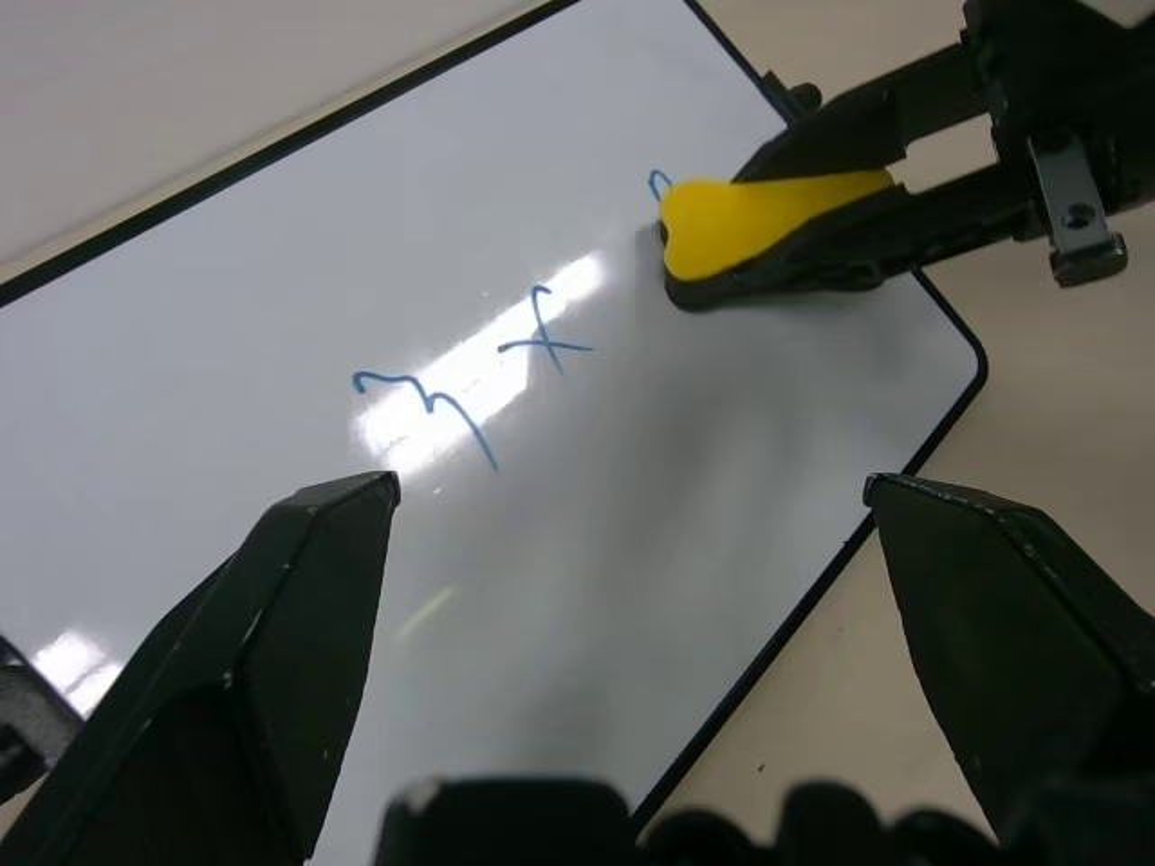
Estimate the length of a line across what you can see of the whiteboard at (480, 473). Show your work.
Physical span ≈ 20.6 cm
Endpoints: (304, 132), (652, 805)
Span in pixels = √((652 − 304)² + (805 − 132)²) = 758 px
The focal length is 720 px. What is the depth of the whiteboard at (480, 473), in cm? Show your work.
Distance from the camera = focal length × physical span ÷ span in pixels = 720 × 20.6 ÷ 758 = 19.6 cm
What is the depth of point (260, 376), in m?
0.178
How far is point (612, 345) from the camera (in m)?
0.212
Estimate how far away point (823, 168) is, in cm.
20.0
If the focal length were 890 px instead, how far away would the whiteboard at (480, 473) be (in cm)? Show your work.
Distance from the camera = focal length × physical span ÷ span in pixels = 890 × 20.6 ÷ 758 = 24.2 cm
